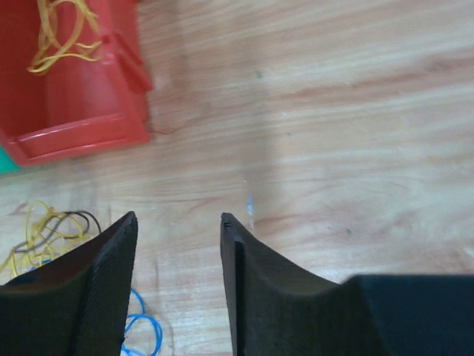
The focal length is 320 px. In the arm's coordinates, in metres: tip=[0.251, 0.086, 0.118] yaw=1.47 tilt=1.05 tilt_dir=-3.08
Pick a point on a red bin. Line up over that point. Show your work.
Red bin: pixel (66, 113)
Where the gripper would land: (223, 224)
Error right in the image ≈ -0.145 m
Error up in the image ≈ 0.104 m
Image right, in the arm's axes = (cos(yaw), sin(yaw)) = (cos(1.47), sin(1.47)) = (0.101, 0.995)
Image up, in the arm's axes = (-sin(yaw), cos(yaw)) = (-0.995, 0.101)
Move = error right × image right + error up × image up = -0.145 × (0.101, 0.995) + 0.104 × (-0.995, 0.101) = (-0.118, -0.134) m
Goal = tip + move = (0.251, 0.086) + (-0.118, -0.134) = (0.133, -0.048) m
Distance to move = √((-0.118)² + (-0.134)²) = 0.179 m
Lined up already (within 0.02 m)? 0.179 ≥ 0.02, so no
